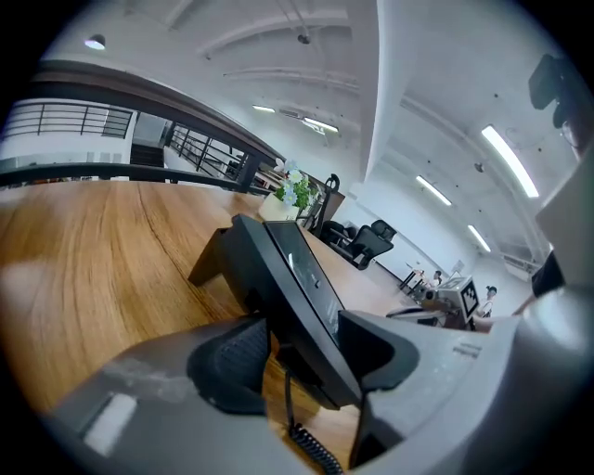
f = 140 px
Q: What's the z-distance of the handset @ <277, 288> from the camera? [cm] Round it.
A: 9
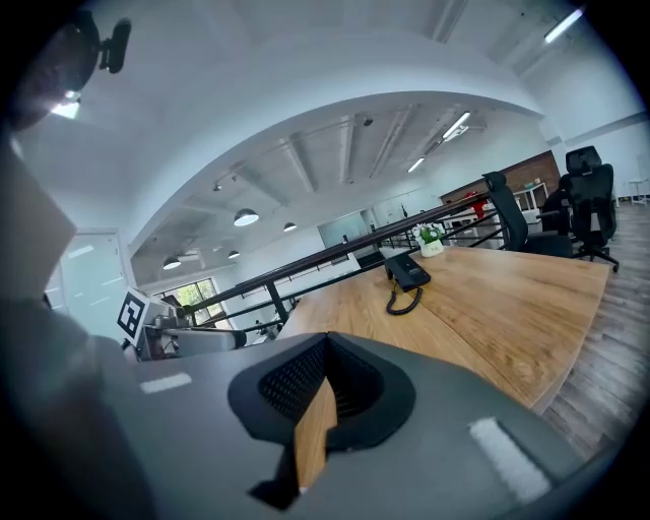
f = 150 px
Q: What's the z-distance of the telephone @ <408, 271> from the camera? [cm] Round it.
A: 59
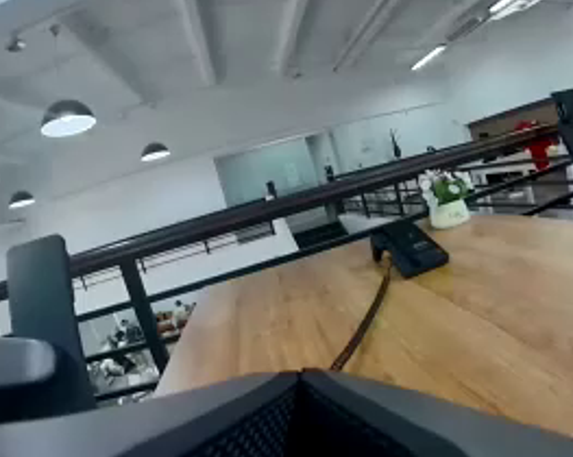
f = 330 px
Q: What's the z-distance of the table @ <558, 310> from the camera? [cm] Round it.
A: 39
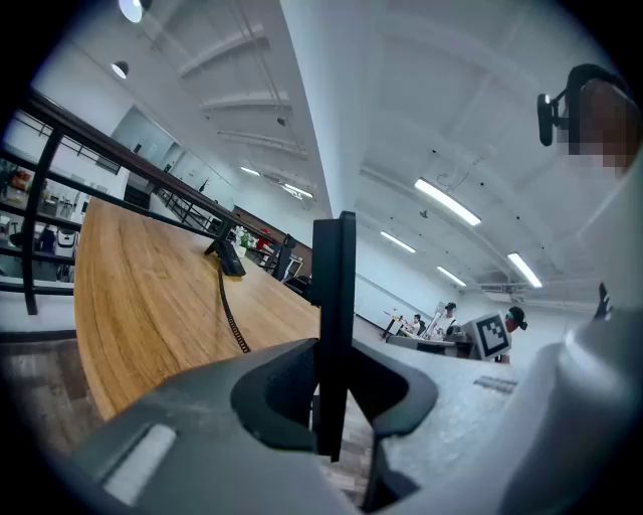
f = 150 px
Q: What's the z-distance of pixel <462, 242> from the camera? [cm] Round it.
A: 351
